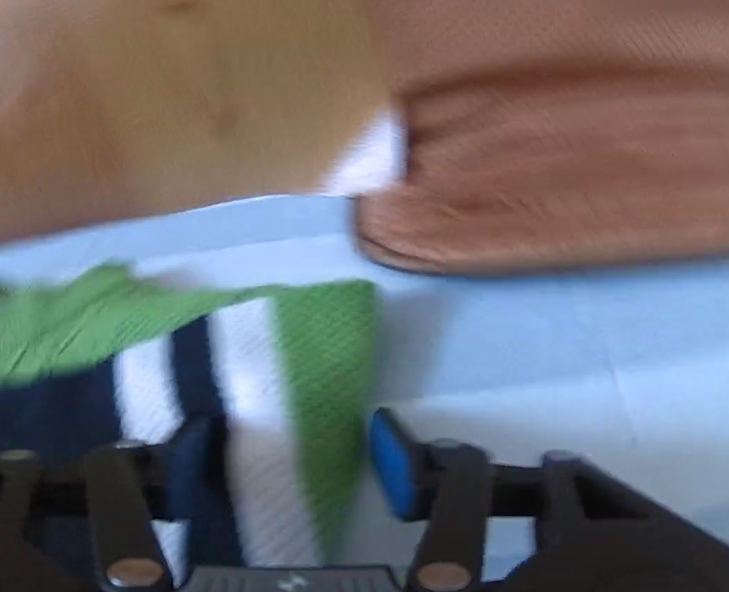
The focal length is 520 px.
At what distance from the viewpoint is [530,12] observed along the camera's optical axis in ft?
0.95

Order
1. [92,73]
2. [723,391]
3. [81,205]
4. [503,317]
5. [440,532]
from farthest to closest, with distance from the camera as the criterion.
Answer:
1. [81,205]
2. [92,73]
3. [503,317]
4. [723,391]
5. [440,532]

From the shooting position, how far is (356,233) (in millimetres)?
294

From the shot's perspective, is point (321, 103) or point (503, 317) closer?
point (503, 317)

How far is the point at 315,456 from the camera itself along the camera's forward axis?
6.04 inches

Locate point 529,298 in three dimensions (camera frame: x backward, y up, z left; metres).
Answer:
(-0.227, -0.001, -0.075)

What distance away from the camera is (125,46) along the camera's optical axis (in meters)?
0.29

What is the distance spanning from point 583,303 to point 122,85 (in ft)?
1.02

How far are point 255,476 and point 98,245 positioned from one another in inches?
11.05

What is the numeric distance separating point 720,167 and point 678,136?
1.69 inches

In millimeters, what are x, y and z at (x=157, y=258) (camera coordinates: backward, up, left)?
(-325, 25, 137)

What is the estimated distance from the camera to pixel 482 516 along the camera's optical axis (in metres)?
0.07

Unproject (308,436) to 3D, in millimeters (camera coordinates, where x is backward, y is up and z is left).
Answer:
(-157, -44, 17)

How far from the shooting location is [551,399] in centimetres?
18.3

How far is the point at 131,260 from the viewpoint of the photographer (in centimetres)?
32.7

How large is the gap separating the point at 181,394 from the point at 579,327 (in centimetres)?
16.1

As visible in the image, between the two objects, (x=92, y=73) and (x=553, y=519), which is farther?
(x=92, y=73)

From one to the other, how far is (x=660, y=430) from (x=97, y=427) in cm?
19.7

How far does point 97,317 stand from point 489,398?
18.1 centimetres

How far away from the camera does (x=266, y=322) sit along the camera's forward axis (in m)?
0.19

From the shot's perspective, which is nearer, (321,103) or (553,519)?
(553,519)

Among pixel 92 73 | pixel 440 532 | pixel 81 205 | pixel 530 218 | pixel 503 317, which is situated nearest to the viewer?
pixel 440 532

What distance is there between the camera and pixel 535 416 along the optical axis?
7.03 inches
